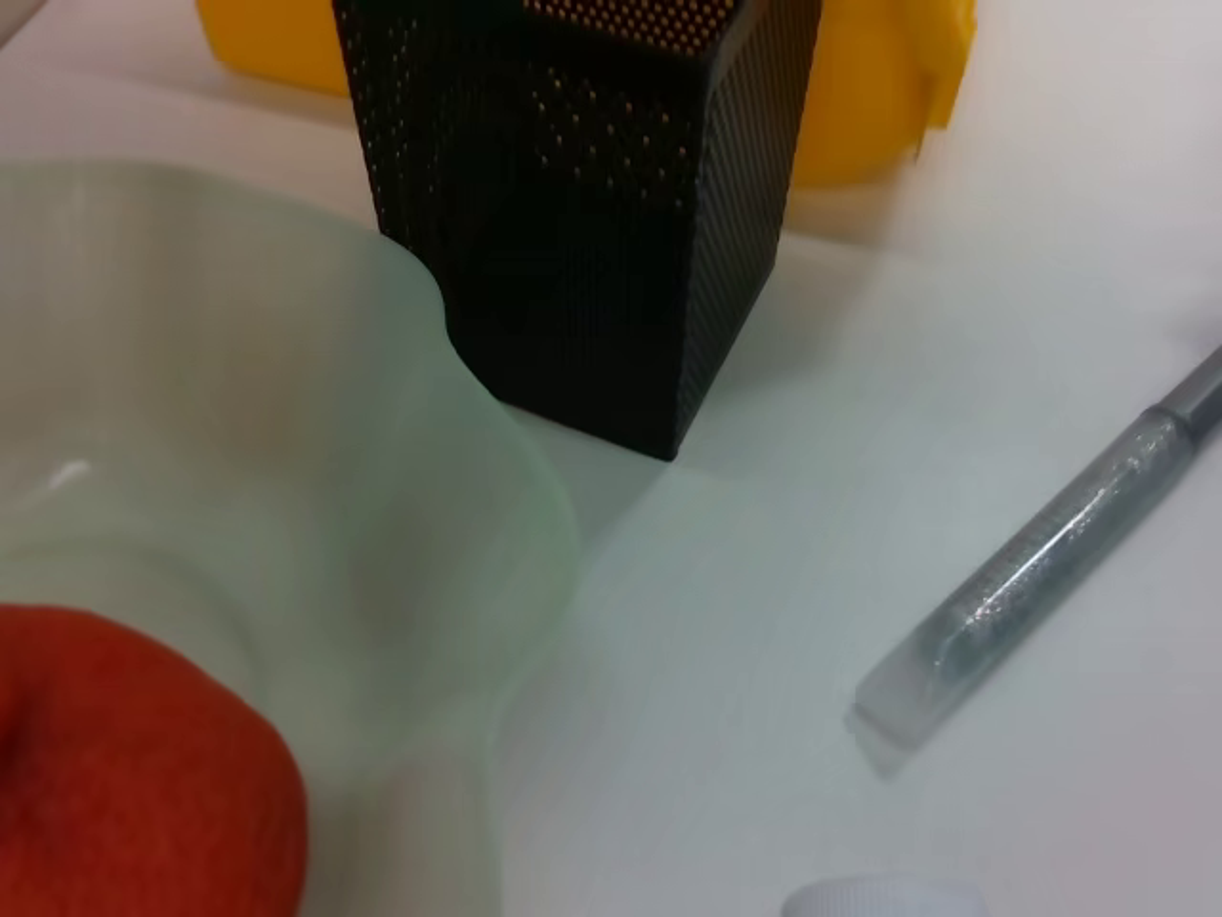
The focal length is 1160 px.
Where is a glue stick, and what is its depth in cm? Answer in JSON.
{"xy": [1039, 566], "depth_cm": 24.5}
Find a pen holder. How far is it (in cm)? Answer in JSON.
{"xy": [592, 209], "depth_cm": 21.6}
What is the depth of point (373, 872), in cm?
21.2
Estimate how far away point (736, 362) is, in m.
0.288
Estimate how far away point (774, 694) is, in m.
0.238
